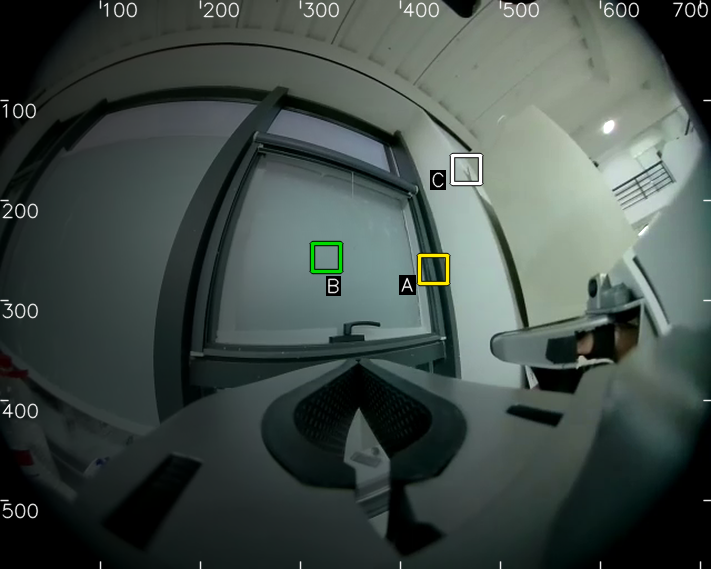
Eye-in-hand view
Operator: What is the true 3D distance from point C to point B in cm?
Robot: 81.0 centimeters.
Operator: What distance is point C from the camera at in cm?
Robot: 65.5 centimeters.
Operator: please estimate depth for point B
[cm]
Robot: 60.4 centimeters.
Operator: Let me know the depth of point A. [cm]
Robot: 72.4 centimeters.
